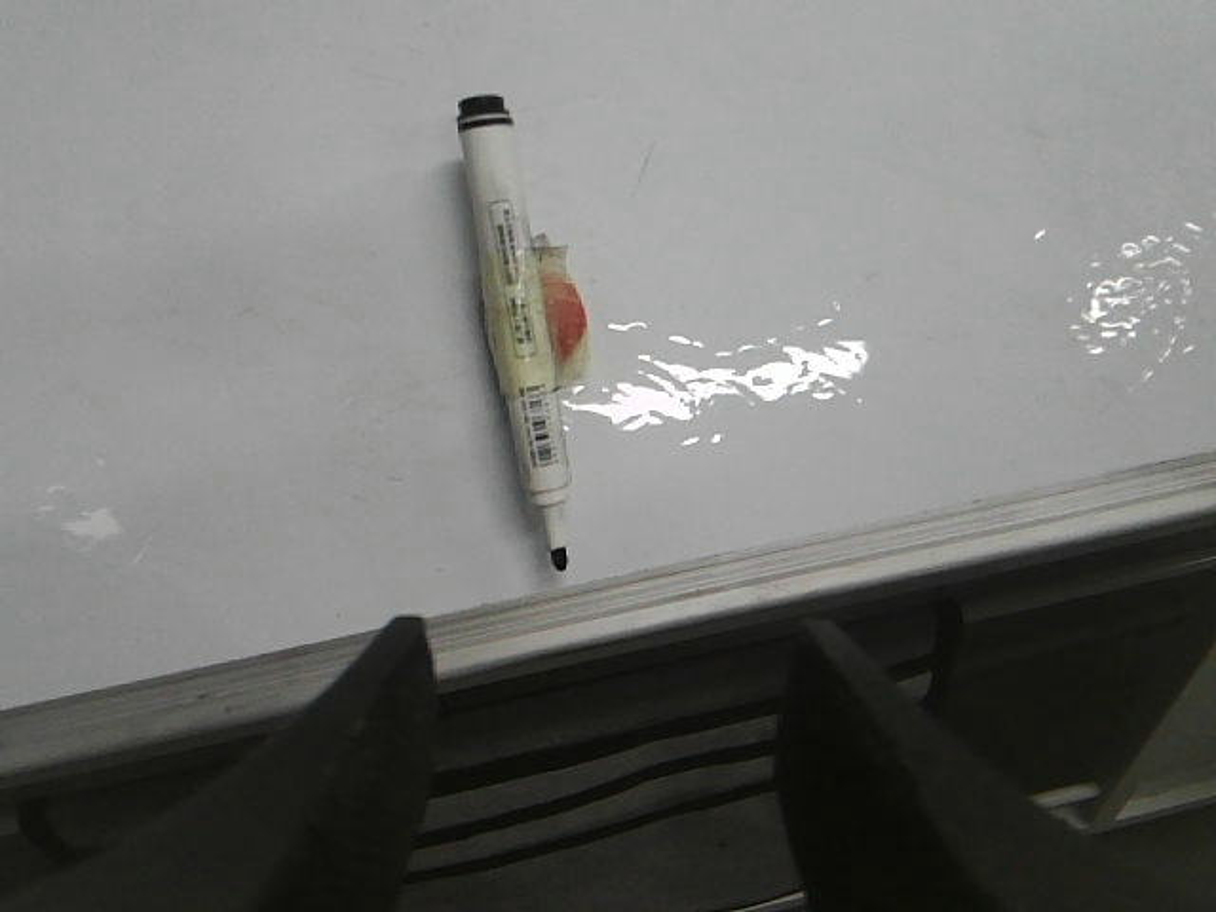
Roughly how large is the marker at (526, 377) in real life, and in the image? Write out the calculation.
Actual span ≈ 13.4 cm
Opposite edges: (477, 98), (560, 569)
Span in the image = √((560 - 477)² + (569 - 98)²) = 478 px
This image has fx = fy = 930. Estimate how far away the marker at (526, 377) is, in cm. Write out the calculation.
Distance from the camera = focal length · actual span / span in the image = 930 · 13.4 / 478 = 26.1 cm
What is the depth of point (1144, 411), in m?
0.310
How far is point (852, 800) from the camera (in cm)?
8.9
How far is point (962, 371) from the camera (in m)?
0.301
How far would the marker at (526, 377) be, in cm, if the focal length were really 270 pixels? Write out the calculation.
Distance from the camera = focal length · actual span / span in the image = 270 · 13.4 / 478 = 7.6 cm
